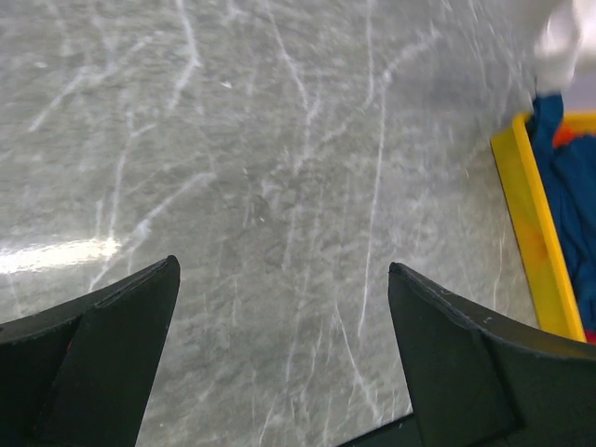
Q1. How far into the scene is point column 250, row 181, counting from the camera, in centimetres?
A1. 40.2 cm or so.

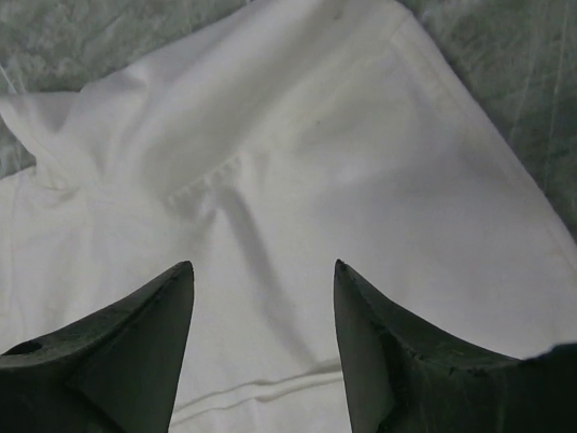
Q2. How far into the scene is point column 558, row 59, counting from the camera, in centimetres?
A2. 15.8 cm or so.

